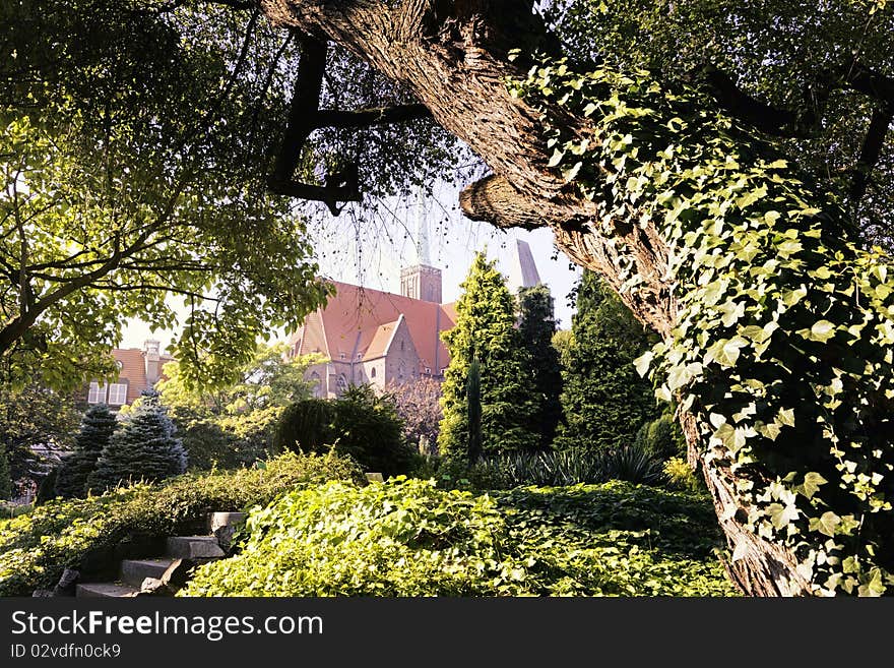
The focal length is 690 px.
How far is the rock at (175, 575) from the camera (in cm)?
439.1
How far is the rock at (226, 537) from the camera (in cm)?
525.4
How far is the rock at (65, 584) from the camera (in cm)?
514.1
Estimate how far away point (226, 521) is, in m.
5.49
